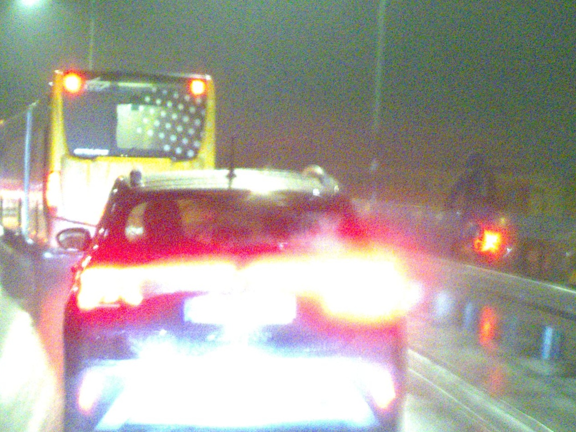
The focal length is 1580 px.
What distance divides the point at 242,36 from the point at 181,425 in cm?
174

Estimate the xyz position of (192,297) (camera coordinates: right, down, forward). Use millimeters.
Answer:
(-426, 360, 7028)

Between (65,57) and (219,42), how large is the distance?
16.0 m

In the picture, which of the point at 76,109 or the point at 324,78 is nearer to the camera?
the point at 324,78

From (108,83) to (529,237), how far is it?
6563 millimetres

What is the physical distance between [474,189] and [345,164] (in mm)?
14172

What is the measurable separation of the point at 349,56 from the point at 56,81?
16092 mm

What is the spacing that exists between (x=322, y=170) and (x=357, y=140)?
0.69 ft

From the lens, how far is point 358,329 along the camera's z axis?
279 inches

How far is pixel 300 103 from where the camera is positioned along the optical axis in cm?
708

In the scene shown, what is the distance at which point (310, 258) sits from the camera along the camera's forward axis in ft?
23.2

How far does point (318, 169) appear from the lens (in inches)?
290

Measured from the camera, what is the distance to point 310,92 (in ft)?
23.2

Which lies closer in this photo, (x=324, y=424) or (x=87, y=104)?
(x=324, y=424)

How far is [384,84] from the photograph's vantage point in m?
7.01

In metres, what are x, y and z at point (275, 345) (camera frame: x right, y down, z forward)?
(-0.06, 0.58, 7.08)

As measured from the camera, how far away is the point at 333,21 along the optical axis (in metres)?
7.08

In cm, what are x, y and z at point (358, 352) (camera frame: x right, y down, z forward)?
(32, 61, 710)

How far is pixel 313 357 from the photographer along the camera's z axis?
23.2 feet

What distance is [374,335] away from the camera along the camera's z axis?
7175 millimetres

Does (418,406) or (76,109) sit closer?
(418,406)
